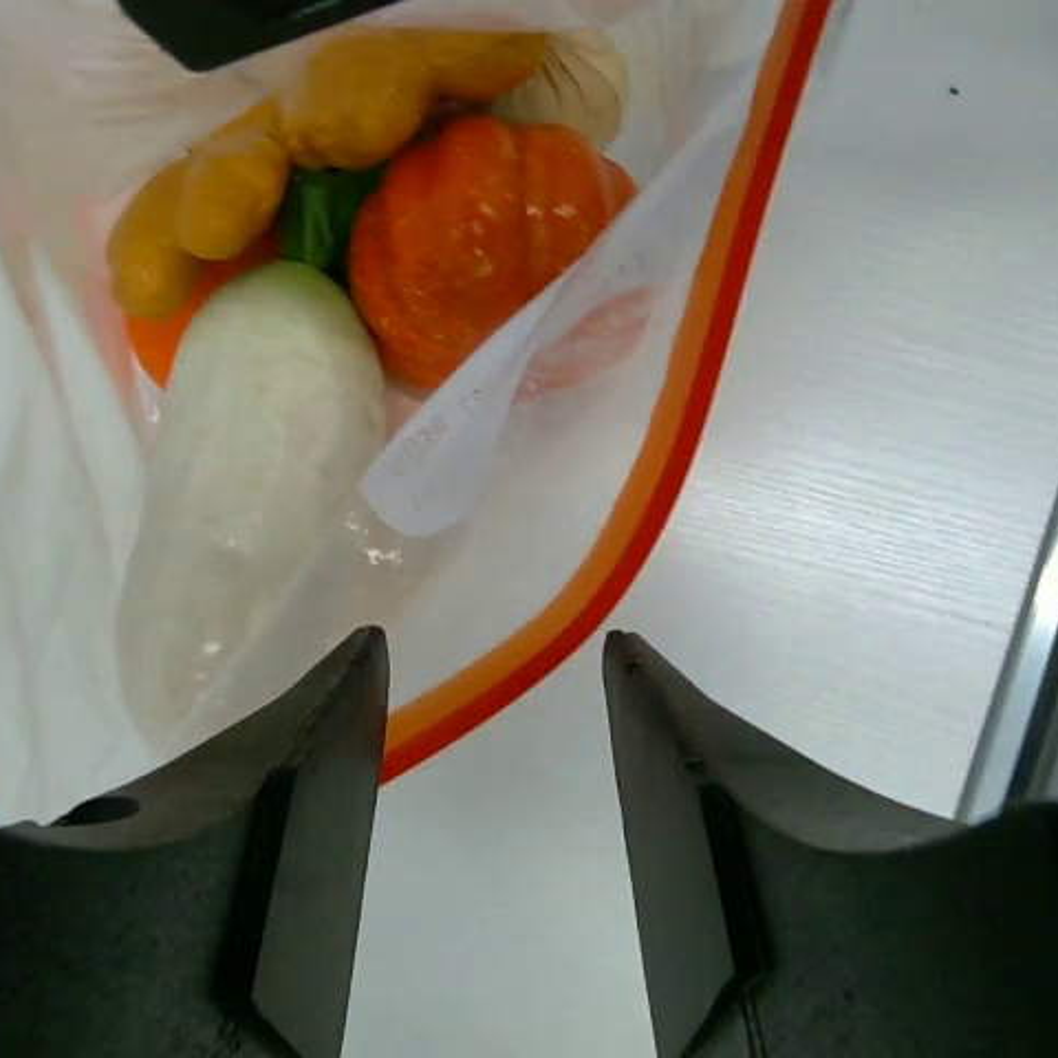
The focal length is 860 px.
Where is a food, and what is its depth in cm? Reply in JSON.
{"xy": [481, 210], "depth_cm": 21.7}
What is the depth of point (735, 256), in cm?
29.3
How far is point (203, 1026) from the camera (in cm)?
6.6
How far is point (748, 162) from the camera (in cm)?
29.2
